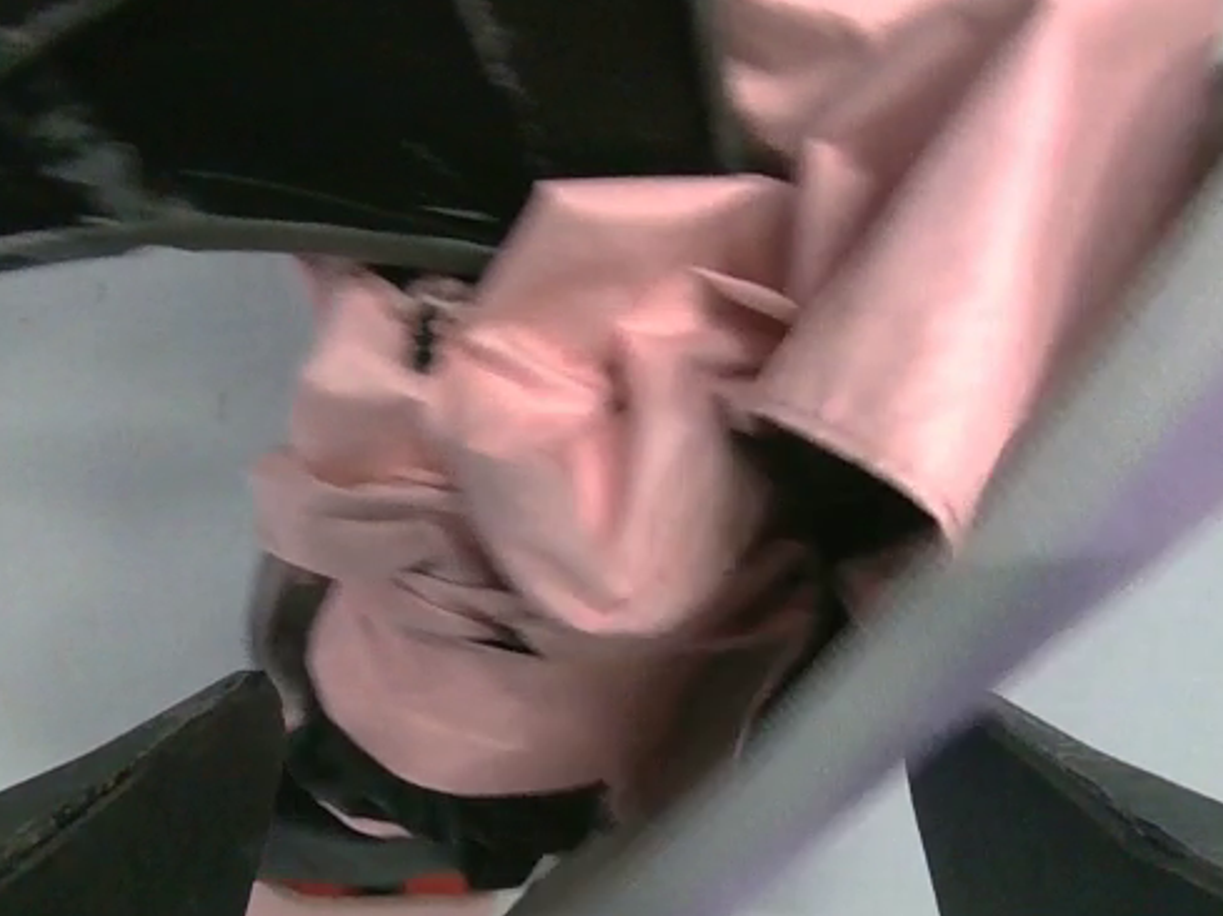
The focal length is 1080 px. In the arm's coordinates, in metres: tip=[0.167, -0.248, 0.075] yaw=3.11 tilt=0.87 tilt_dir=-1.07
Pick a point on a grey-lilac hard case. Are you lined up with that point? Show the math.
Grey-lilac hard case: at (1084, 484)
Where the gripper would land if lowered vertically: (595, 694)
Error right in the picture ~ 0.064 m
Error up in the picture ~ 0.033 m
Picture right, in the arm's axes = (cos(yaw), sin(yaw)) = (cos(3.11), sin(3.11)) = (-1.000, 0.032)
Picture up, in the arm's axes = (-sin(yaw), cos(yaw)) = (-0.032, -1.000)
Move = error right * picture right + error up * picture up = 0.064 * (-1.000, 0.032) + 0.033 * (-0.032, -1.000) = (-0.065, -0.031) m
Goal = tip + move = (0.167, -0.248) + (-0.065, -0.031) = (0.102, -0.279) m
Length of the move = sqrt((-0.065)**2 + (-0.031)**2) = 0.072 m
Lined up (within 0.02 m)? 0.072 >= 0.02, so no
